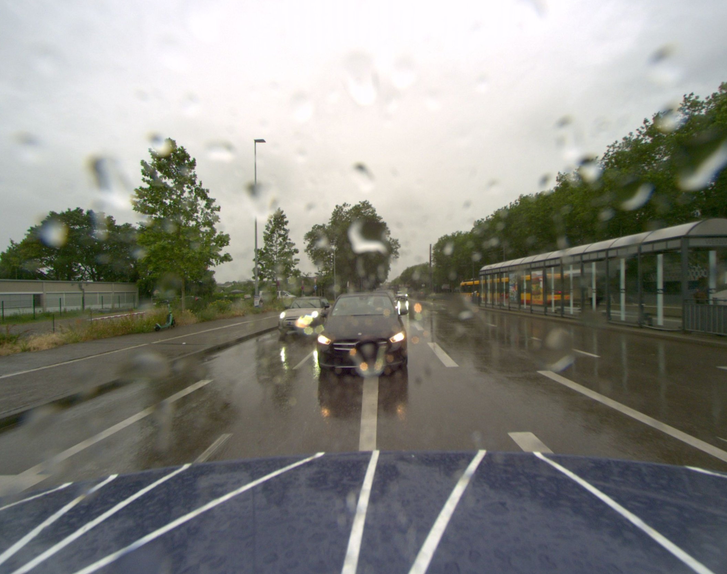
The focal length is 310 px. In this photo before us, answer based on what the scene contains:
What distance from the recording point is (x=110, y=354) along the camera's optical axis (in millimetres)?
8483

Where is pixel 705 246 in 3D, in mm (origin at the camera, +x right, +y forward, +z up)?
(9197, 8062, 1081)

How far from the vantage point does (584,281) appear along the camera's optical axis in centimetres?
1209

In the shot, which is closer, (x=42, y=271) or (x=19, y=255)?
(x=19, y=255)

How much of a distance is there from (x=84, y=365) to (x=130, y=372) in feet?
4.75

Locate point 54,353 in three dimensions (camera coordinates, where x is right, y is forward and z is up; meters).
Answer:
(-8.13, 8.63, -1.76)

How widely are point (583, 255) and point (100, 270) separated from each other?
6874 centimetres

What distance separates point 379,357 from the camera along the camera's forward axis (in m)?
5.73

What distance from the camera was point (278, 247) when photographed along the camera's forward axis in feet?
92.3

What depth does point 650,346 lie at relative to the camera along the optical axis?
789 centimetres

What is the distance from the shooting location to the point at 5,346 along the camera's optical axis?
948cm

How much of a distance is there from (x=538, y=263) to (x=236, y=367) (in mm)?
14917

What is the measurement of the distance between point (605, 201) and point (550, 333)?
22325 millimetres

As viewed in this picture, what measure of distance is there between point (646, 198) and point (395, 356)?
34.1 m

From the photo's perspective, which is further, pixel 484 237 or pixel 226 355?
pixel 484 237

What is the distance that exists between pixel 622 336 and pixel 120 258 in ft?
221

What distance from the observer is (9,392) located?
5484 millimetres

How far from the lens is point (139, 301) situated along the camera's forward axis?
53.6 m

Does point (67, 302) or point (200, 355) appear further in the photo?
point (67, 302)

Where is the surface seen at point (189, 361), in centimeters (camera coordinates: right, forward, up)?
(-428, 795, -185)

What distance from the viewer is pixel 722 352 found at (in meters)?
6.61

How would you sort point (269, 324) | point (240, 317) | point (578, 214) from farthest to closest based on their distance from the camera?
point (578, 214) > point (240, 317) > point (269, 324)

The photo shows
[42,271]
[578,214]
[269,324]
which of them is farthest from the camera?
[42,271]
